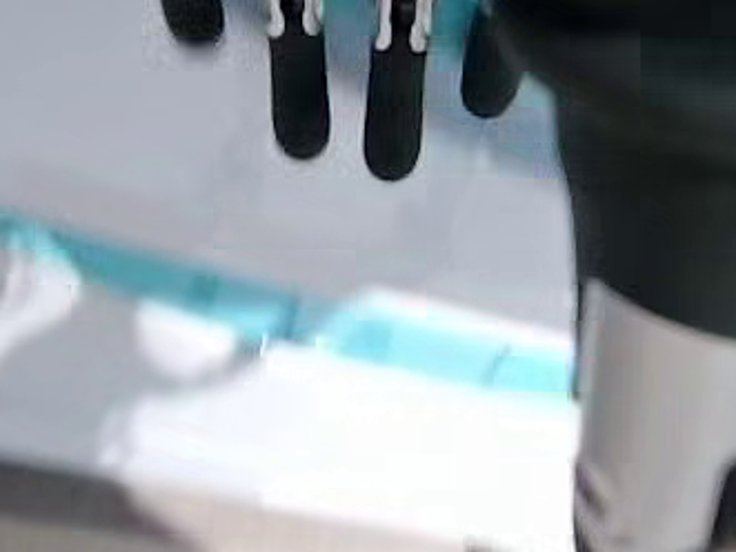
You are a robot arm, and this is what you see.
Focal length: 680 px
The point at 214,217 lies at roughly 23.3 centimetres from the camera.
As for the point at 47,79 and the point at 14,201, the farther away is the point at 14,201.
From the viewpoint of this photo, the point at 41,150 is 22.0 centimetres away.
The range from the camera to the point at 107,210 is 23.6 centimetres.
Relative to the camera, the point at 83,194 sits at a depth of 23.1 centimetres.
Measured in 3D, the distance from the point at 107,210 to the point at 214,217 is 3.8 centimetres.
